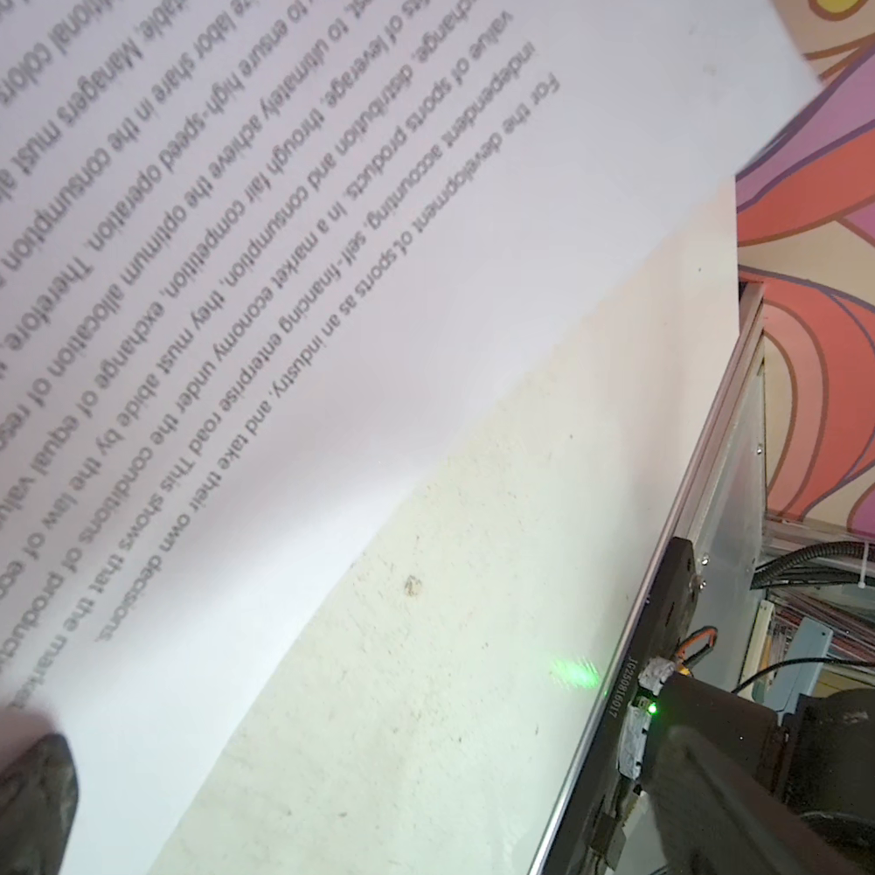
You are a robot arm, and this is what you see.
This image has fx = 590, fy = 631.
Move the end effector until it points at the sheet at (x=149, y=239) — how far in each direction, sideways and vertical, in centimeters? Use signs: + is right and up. [-3.2, 7.2]
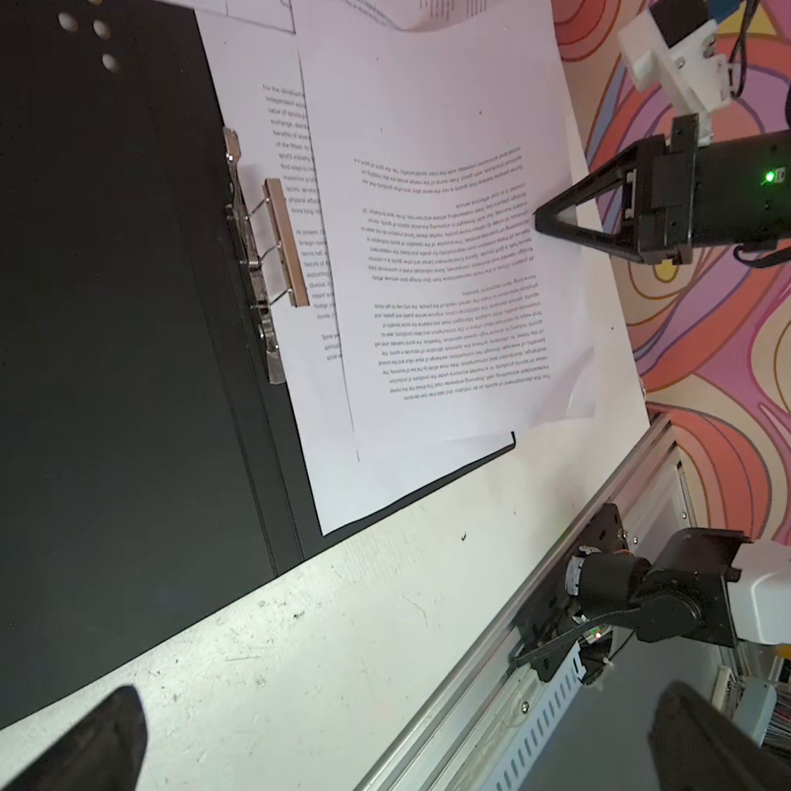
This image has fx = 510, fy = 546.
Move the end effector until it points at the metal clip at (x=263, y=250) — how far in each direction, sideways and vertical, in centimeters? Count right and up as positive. [-7.6, 4.1]
